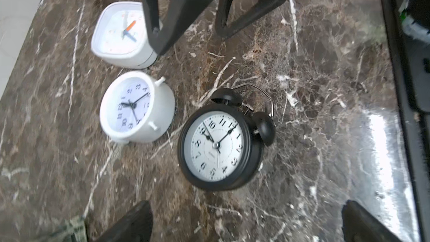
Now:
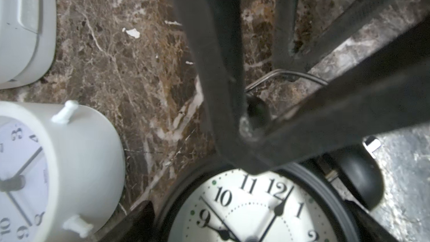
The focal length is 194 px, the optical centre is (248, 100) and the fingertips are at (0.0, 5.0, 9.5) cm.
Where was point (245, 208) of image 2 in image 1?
[219, 131]
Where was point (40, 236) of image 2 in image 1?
[140, 124]
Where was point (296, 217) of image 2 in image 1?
[236, 138]
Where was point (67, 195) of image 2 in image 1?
[152, 113]
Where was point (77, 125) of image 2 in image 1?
[161, 88]
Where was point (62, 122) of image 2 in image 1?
[158, 84]
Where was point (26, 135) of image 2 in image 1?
[141, 88]
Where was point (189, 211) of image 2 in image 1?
[198, 127]
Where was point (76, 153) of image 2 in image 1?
[159, 98]
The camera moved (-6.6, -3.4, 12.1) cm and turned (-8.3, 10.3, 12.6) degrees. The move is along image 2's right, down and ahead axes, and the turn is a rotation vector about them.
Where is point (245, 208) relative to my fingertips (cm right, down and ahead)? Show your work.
Same point in image 1: (219, 131)
Lens distortion: small
Without the rotation = (219, 131) rotated by (8.3, -10.3, -12.6) degrees = (188, 113)
Shift in y = 113 − 208 = -95 px
Pixels from centre = 113 − 100 = 13 px
Depth = (focal length × move down − pixels from centre × move ahead) ÷ shift = (194 × (-3.4) − 13 × 12.1) ÷ (-95) = (-659.6 − 157.3) ÷ (-95) = -816.9 ÷ (-95) = 8.6 cm
Right of the camera ≈ -0.1 cm
Down from the camera ≈ 4.5 cm
Offset = (right, down, depth) − fingertips = (-0.1, 4.5, 8.6) − (0.0, 5.0, 9.5) = (-0.1, -0.5, -0.9) cm
If I closed now, would that point be between the fingertips? yes
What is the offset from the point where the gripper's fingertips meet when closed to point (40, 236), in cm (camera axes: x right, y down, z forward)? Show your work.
Same point in image 1: (140, 124)
Lens distortion: small
Without the rotation = (140, 124) rotated by (8.3, -10.3, -12.6) degrees = (97, 127)
Shift in y = 127 − 236 = -109 px
Pixels from centre = 127 − 100 = 27 px
Depth = (focal length × move down − pixels from centre × move ahead) ÷ shift = (194 × (-3.4) − 27 × 12.1) ÷ (-109) = (-659.6 − 326.7) ÷ (-109) = -986.3 ÷ (-109) = 9.0 cm
Right of the camera ≈ -9.7 cm
Down from the camera ≈ 6.0 cm
Offset = (right, down, depth) − fingertips = (-9.7, 6.0, 9.0) − (0.0, 5.0, 9.5) = (-9.7, 1.0, -0.5) cm
If I closed now, would that point be between the fingertips? no
